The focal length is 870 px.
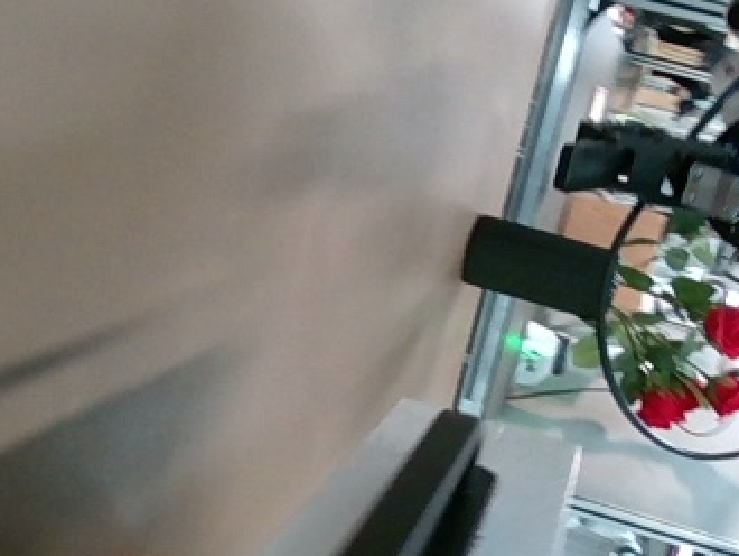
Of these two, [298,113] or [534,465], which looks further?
[298,113]

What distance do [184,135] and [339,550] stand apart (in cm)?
22.1

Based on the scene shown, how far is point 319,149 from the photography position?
529 millimetres

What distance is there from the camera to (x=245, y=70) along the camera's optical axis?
413 mm

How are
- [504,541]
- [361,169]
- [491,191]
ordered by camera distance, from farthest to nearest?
1. [491,191]
2. [361,169]
3. [504,541]

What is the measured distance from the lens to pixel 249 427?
54.2 cm

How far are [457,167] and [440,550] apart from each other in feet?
2.517

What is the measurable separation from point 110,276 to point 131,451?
0.095m

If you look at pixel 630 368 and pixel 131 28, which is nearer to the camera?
pixel 131 28

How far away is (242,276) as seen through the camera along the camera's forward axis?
47.0 cm

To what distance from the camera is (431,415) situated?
0.291 m

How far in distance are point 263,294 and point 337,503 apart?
28.5 centimetres

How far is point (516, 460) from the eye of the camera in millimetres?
289

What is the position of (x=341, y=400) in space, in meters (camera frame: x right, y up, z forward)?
(-0.023, -0.105, 0.741)

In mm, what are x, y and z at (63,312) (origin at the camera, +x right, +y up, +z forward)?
(-109, -13, 324)

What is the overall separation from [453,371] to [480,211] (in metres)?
0.307

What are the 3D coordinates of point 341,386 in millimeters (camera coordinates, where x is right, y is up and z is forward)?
(-22, -92, 729)

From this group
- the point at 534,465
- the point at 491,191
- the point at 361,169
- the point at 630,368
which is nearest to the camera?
the point at 534,465

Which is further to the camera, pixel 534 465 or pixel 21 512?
pixel 21 512

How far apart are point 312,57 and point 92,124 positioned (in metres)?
0.196

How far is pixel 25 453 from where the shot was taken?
322 mm

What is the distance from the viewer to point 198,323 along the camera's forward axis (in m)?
0.433

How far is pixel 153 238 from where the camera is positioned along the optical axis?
1.213ft
